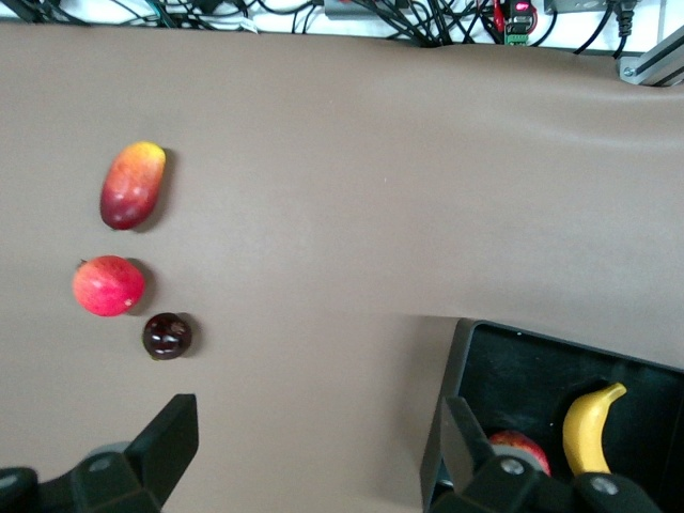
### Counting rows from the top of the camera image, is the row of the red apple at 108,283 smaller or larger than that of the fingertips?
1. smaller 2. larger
1

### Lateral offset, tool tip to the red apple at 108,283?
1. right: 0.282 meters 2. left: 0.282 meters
2

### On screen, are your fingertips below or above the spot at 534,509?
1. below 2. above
2

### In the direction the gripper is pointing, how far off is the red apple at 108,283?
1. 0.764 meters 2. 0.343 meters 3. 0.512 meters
2

